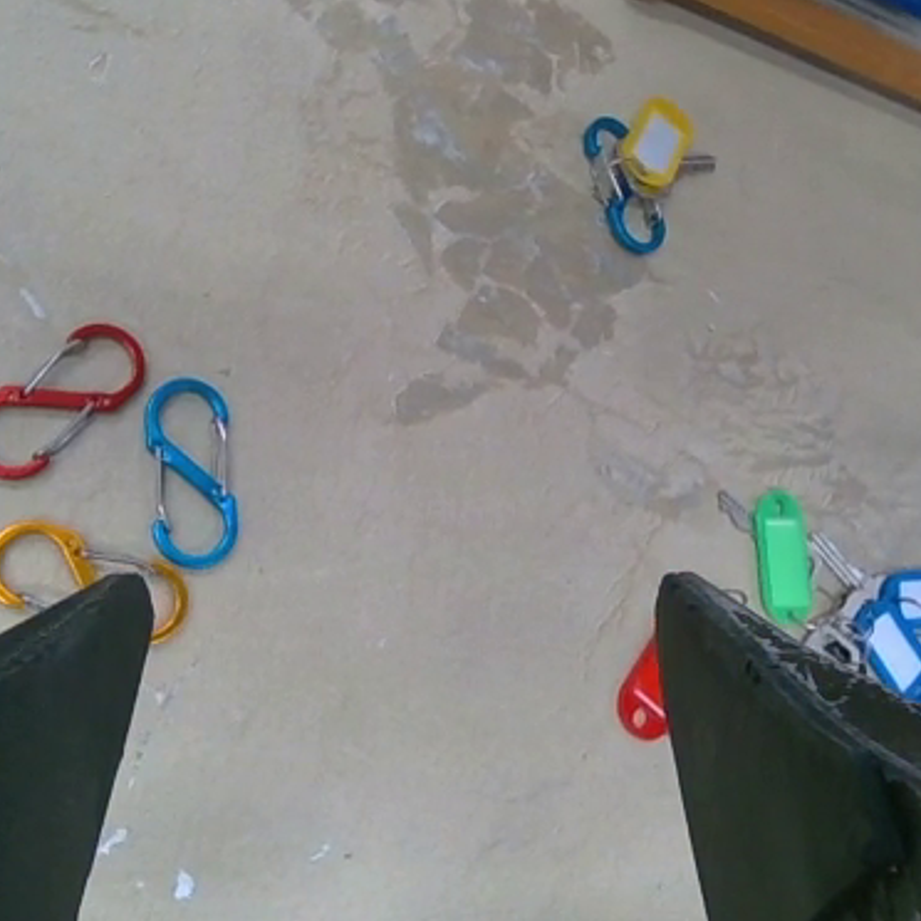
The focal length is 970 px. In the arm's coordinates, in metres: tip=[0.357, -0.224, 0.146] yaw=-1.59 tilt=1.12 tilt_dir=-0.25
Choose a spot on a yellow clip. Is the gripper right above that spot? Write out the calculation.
Yellow clip: pixel (75, 555)
Spot straight below the gripper: (213, 624)
Error right in the picture: about -0.036 m
Error up in the picture: about 0.016 m
Picture right, in the arm's axes = (cos(yaw), sin(yaw)) = (cos(-1.59), sin(-1.59)) = (-0.019, -1.000)
Picture up, in the arm's axes = (-sin(yaw), cos(yaw)) = (1.000, -0.019)
Move = error right * picture right + error up * picture up = -0.036 * (-0.019, -1.000) + 0.016 * (1.000, -0.019) = (0.017, 0.036) m
New position = tip + move = (0.357, -0.224) + (0.017, 0.036) = (0.374, -0.188) m
Distance to move = sqrt(0.017^2 + 0.036^2) = 0.040 m
Lined up (within 0.02 m)? 0.040 >= 0.02, so no
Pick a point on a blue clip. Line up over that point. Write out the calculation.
Blue clip: pixel (206, 481)
Spot straight below the gripper: (213, 624)
Error right in the picture: about -0.005 m
Error up in the picture: about 0.038 m
Picture right, in the arm's axes = (cos(yaw), sin(yaw)) = (cos(-1.59), sin(-1.59)) = (-0.019, -1.000)
Picture up, in the arm's axes = (-sin(yaw), cos(yaw)) = (1.000, -0.019)
Move = error right * picture right + error up * picture up = -0.005 * (-0.019, -1.000) + 0.038 * (1.000, -0.019) = (0.038, 0.004) m
New position = tip + move = (0.357, -0.224) + (0.038, 0.004) = (0.395, -0.220) m
Distance to move = sqrt(0.038^2 + 0.004^2) = 0.038 m
Already lined up (within 0.02 m)? 0.038 >= 0.02, so no
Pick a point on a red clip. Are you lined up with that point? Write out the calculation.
Red clip: pixel (90, 402)
Spot straight below the gripper: (213, 624)
Error right in the picture: about -0.037 m
Error up in the picture: about 0.056 m
Picture right, in the arm's axes = (cos(yaw), sin(yaw)) = (cos(-1.59), sin(-1.59)) = (-0.019, -1.000)
Picture up, in the arm's axes = (-sin(yaw), cos(yaw)) = (1.000, -0.019)
Move = error right * picture right + error up * picture up = -0.037 * (-0.019, -1.000) + 0.056 * (1.000, -0.019) = (0.057, 0.036) m
New position = tip + move = (0.357, -0.224) + (0.057, 0.036) = (0.414, -0.188) m
Distance to move = sqrt(0.057^2 + 0.036^2) = 0.067 m
Lined up (within 0.02 m)? 0.067 >= 0.02, so no
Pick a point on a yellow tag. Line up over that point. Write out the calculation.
Yellow tag: pixel (657, 139)
Spot straight below the gripper: (213, 624)
Error right in the picture: about 0.147 m
Error up in the picture: about 0.175 m
Picture right, in the arm's axes = (cos(yaw), sin(yaw)) = (cos(-1.59), sin(-1.59)) = (-0.019, -1.000)
Picture up, in the arm's axes = (-sin(yaw), cos(yaw)) = (1.000, -0.019)
Move = error right * picture right + error up * picture up = 0.147 * (-0.019, -1.000) + 0.175 * (1.000, -0.019) = (0.172, -0.150) m
New position = tip + move = (0.357, -0.224) + (0.172, -0.150) = (0.529, -0.374) m
Distance to move = sqrt(0.172^2 + (-0.150)^2) = 0.228 m
Already lined up (within 0.02 m)? 0.228 >= 0.02, so no
